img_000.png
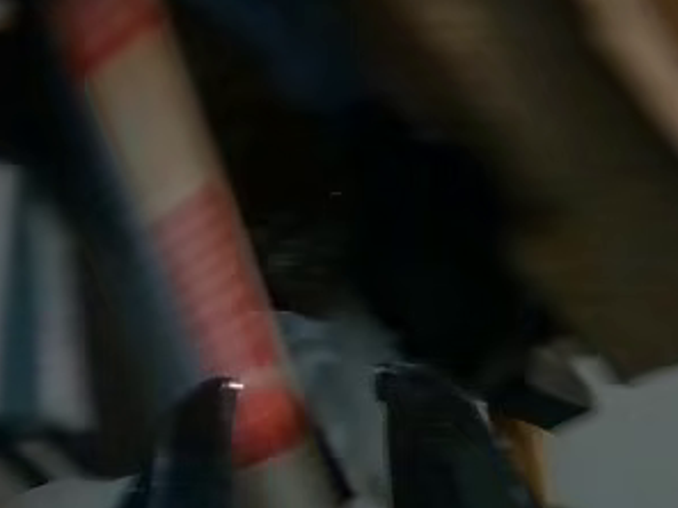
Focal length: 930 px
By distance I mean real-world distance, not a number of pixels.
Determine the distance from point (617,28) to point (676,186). The distance is about 1.3 in.
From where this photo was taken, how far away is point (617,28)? About 6.2 in from the camera.
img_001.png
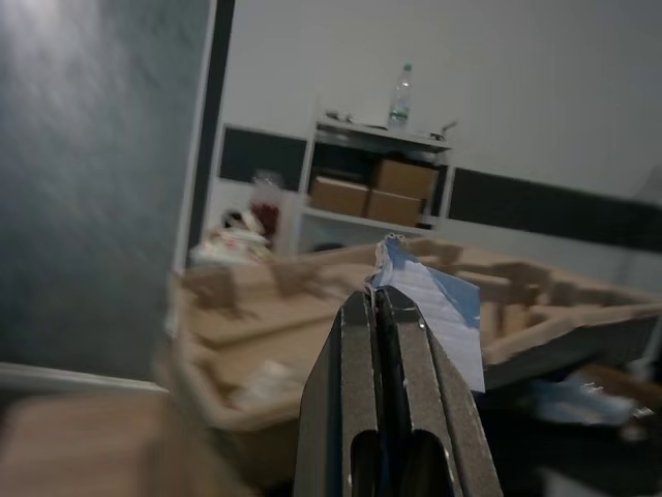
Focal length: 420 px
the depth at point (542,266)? Its depth is about 15.0 in.
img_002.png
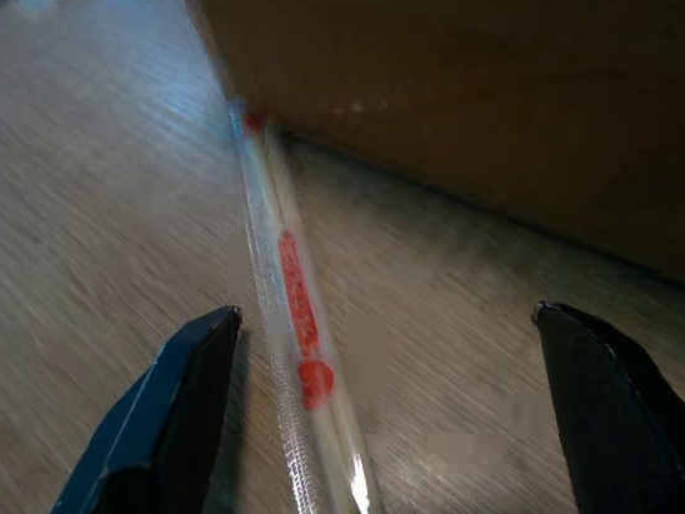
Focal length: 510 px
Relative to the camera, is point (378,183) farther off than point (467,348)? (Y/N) Y.
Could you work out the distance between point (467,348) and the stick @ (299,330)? That's roughly 1.5 in.
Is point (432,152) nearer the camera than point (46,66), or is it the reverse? That would be point (432,152).
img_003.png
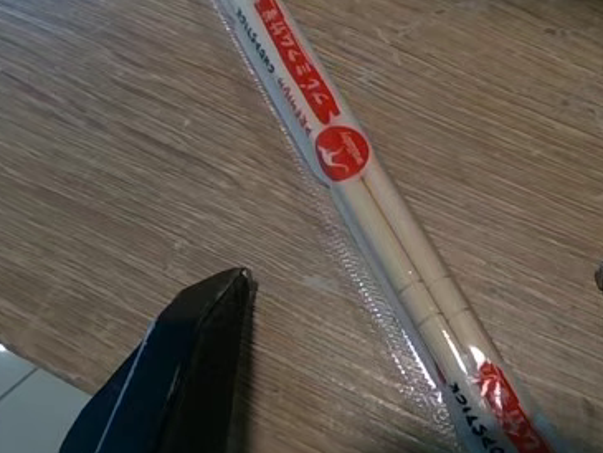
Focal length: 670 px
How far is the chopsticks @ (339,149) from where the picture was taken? 4.7 in, roughly.
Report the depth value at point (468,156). About 4.6 in.
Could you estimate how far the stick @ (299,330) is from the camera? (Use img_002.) Its depth is about 4.4 in.
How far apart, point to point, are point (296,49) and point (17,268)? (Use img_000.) The distance is about 2.9 in.
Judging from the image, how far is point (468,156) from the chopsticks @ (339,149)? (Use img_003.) Best guess: 0.9 in.
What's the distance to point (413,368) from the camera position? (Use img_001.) 2.9 in, roughly.
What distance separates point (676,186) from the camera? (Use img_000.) That's 6.9 in.
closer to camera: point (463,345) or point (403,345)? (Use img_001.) Point (403,345), it seems.
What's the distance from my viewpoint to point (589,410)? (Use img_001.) It's roughly 14.2 in from the lens.
